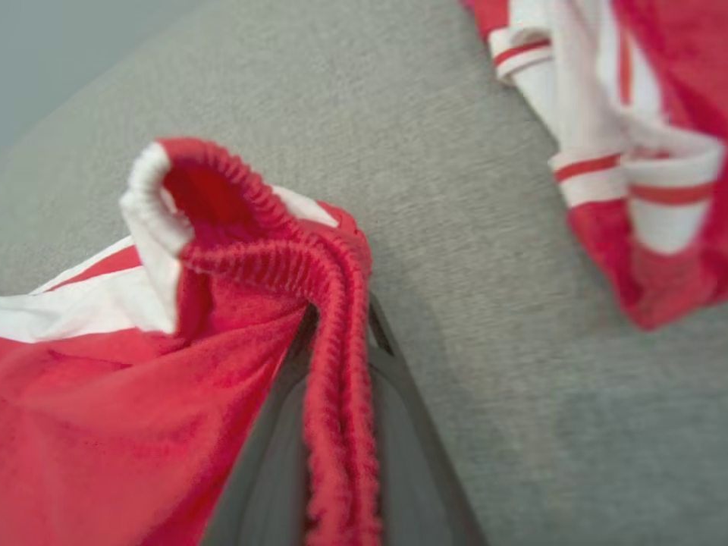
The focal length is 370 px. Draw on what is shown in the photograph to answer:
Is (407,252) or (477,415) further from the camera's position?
(407,252)

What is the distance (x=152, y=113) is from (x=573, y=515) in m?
0.274

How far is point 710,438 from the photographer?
0.301ft

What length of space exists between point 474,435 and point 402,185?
85mm

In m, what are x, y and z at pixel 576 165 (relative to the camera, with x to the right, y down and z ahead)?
(0.057, -0.029, 0.104)

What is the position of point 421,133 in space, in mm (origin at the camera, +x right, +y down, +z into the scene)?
(21, -53, 143)

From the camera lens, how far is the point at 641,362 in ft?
0.329

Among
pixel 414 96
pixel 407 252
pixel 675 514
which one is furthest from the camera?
pixel 414 96

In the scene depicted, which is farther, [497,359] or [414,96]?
[414,96]

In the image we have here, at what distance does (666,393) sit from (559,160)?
0.215ft

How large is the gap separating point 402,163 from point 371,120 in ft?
0.089

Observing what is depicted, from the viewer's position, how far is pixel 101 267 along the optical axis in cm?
17.4

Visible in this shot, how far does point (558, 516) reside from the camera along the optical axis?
9.6 cm

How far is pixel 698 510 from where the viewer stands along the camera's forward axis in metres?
0.089

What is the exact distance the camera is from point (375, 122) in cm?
15.2

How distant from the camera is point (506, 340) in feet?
0.366

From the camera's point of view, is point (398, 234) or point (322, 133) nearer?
point (398, 234)

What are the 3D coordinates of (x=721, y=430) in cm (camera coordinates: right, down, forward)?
(8.4, 3.7, 9.2)

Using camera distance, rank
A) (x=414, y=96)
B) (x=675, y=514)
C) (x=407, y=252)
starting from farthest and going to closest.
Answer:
(x=414, y=96), (x=407, y=252), (x=675, y=514)

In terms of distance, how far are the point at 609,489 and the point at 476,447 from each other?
32 millimetres

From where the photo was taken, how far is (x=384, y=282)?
129mm

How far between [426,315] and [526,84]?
82 mm

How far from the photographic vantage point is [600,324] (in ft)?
0.347
